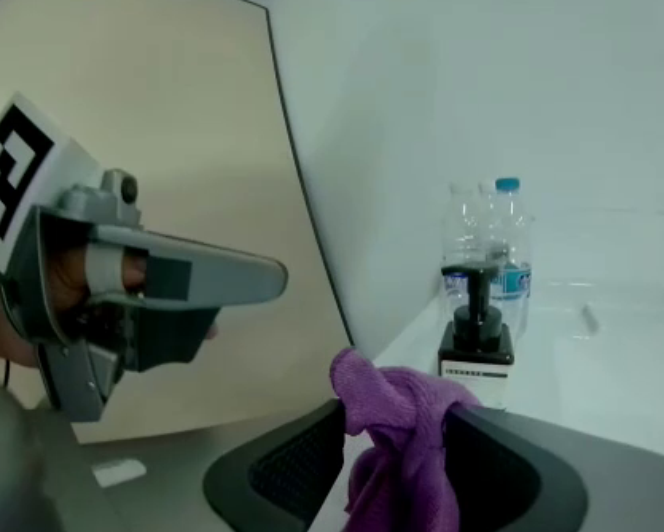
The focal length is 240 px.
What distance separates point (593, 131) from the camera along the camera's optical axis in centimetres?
22.2

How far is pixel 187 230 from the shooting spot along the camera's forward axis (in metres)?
0.50

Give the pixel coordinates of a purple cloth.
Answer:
[398,510]

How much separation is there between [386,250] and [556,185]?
0.38 m

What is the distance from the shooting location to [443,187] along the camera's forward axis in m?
0.43

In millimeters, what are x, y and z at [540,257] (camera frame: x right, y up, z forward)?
(369, 25, 328)

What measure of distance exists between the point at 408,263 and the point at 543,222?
0.966ft

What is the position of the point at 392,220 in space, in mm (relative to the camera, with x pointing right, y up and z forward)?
(132, 104, 528)

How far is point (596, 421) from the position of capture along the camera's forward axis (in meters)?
0.11

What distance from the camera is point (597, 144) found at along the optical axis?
0.726 ft

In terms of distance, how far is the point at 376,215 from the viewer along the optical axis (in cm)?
55.4

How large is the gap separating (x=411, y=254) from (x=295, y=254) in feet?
0.97

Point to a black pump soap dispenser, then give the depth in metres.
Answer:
[476, 333], 0.172 metres

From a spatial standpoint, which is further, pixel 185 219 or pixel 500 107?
pixel 185 219

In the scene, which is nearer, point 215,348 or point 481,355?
point 481,355

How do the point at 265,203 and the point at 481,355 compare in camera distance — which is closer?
the point at 481,355

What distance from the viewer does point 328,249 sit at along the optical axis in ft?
2.23

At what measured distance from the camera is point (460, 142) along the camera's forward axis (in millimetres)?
390

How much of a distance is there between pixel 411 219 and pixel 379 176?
125 mm
